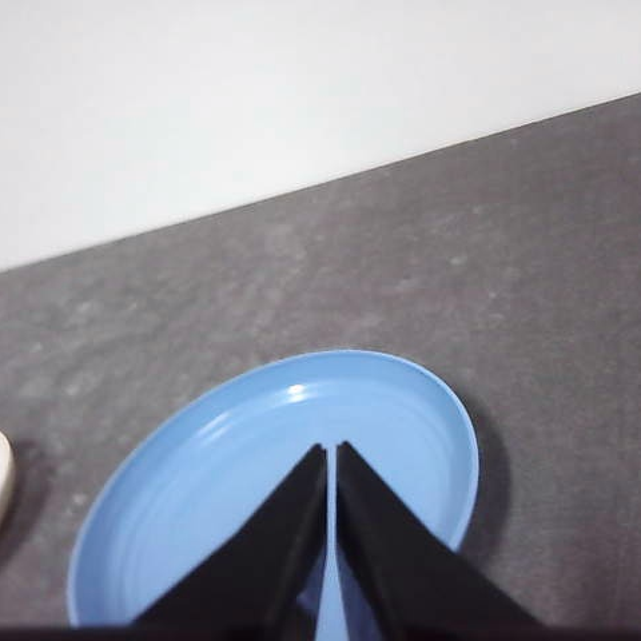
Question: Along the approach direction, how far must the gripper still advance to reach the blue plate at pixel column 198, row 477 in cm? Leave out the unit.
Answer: 18.5

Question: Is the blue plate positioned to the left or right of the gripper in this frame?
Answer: left

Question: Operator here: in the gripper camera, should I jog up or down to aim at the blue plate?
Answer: down

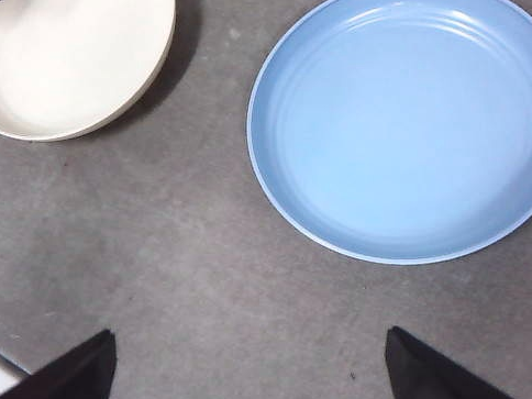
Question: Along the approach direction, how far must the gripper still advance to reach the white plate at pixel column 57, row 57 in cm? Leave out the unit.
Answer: 35.2

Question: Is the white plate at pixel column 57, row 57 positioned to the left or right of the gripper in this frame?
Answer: left

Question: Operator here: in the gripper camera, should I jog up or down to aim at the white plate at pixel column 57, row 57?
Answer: up

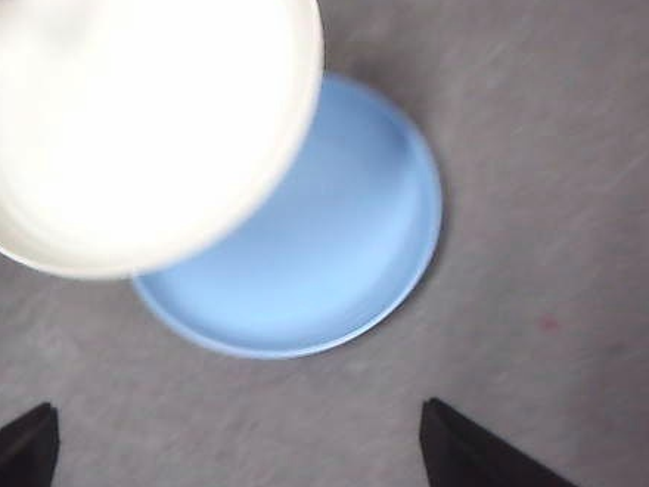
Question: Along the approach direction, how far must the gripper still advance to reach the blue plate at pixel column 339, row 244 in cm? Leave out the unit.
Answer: 29.7

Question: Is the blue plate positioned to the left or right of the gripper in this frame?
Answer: right

